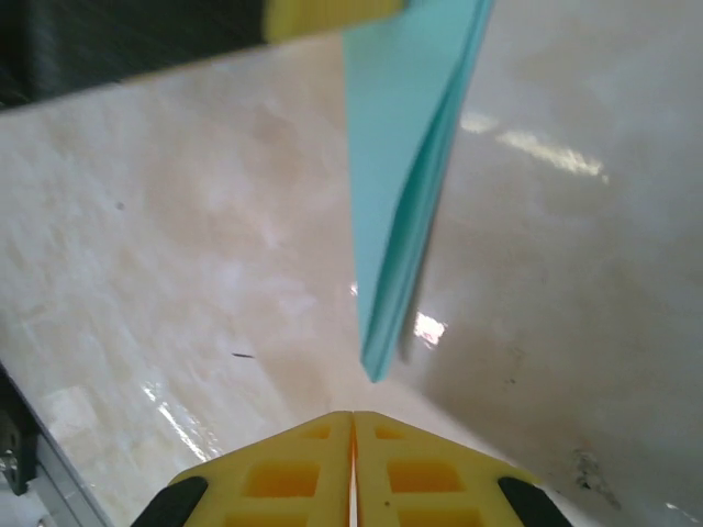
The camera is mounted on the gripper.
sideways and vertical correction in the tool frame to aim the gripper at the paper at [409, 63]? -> right by 0.4 inches; up by 2.8 inches
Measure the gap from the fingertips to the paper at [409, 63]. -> 2.9 inches
